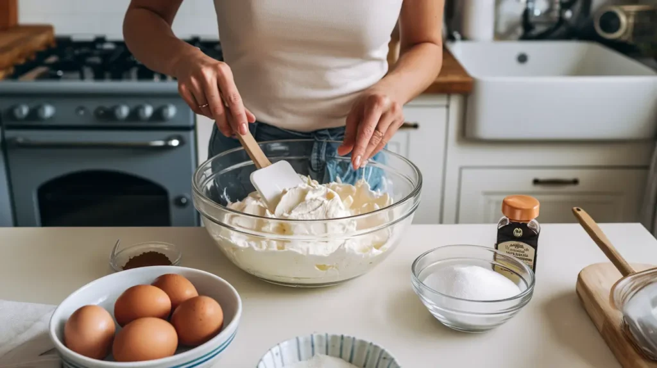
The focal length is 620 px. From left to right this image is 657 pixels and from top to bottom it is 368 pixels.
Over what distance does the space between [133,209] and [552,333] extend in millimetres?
1481

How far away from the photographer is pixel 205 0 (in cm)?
225

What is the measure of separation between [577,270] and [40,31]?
2030 mm

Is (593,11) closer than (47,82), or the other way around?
(47,82)

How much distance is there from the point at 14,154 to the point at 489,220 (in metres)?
1.46

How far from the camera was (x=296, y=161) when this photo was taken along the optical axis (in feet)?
3.55

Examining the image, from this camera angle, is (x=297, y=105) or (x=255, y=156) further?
(x=297, y=105)

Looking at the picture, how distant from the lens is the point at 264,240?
0.80 meters

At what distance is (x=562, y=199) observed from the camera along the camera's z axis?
6.34 feet

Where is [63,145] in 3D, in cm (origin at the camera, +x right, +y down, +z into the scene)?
(-78, -11, 182)

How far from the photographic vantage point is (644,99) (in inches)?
69.6

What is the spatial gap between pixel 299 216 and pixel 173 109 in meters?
1.08

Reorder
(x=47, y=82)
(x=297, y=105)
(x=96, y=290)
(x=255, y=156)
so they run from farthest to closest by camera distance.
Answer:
(x=47, y=82) > (x=297, y=105) > (x=255, y=156) > (x=96, y=290)

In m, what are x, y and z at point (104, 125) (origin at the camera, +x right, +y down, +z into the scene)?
(-0.66, -0.17, 1.82)

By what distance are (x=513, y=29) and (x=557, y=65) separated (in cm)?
20

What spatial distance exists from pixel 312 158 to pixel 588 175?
1170 millimetres

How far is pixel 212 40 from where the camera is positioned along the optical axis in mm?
2162

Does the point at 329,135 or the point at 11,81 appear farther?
the point at 11,81

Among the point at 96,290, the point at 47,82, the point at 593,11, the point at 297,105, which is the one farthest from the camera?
the point at 593,11

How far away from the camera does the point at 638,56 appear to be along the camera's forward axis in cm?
211

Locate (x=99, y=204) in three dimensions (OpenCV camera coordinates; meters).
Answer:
(-0.71, 0.06, 1.93)

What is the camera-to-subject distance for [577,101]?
176 cm

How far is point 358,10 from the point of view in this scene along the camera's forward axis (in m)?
1.04
